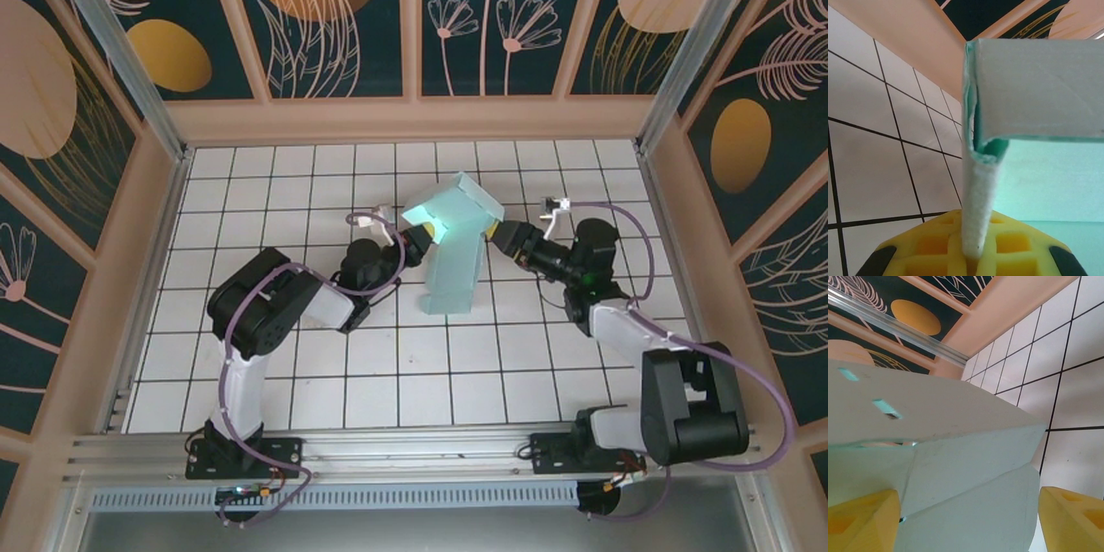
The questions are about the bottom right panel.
Determine whether the paper box at 922,420 or point 1013,541 is closer to the camera. Answer in a sentence. The paper box at 922,420 is in front.
Determine whether point 1045,321 or point 967,356 is closer to the camera. Answer in a sentence. Point 1045,321 is in front.
Determine whether point 937,534 or point 883,320 is closer to the camera. Answer in a sentence. Point 937,534 is in front.
